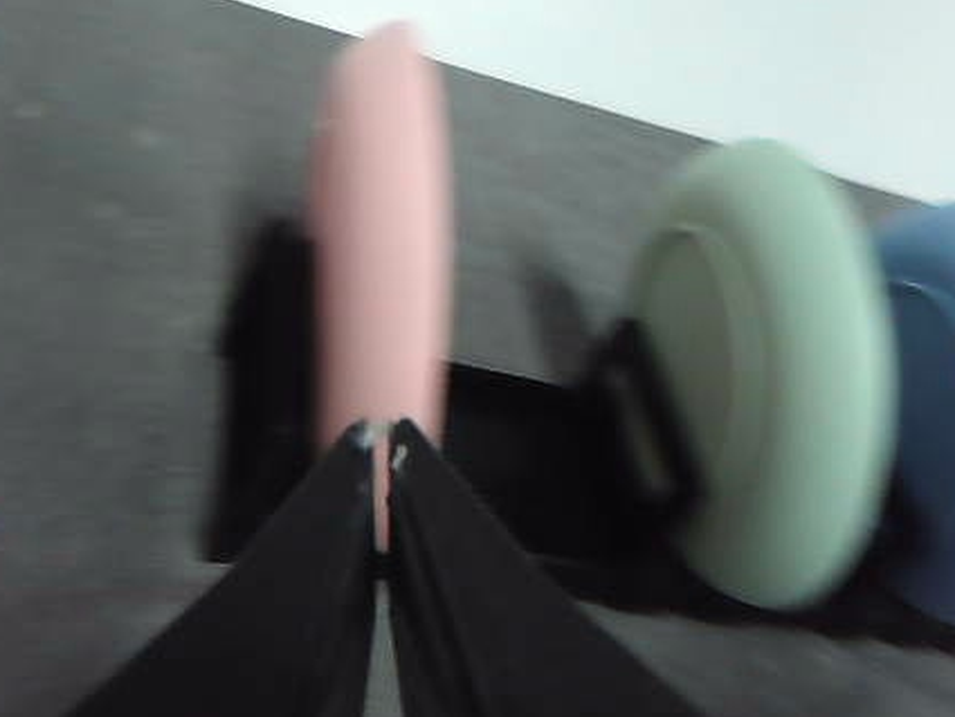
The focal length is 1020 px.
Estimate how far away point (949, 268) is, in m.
0.451
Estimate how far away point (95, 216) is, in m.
0.516
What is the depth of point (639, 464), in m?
0.469
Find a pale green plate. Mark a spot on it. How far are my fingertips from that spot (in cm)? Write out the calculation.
Where the fingertips would meet: pixel (389, 455), depth ≈ 12.3 cm
Pale green plate: pixel (756, 288), depth ≈ 38.5 cm
Ahead = object depth - fingertip depth = 38.5 - 12.3 = 26.2 cm
Right of the fingertips ≈ 14.0 cm
Down from the fingertips ≈ 0.0 cm
Straight-line distance = √(ahead² + right² + down²) = √(26.2² + 14.0² + 0.0²) = 29.7 cm
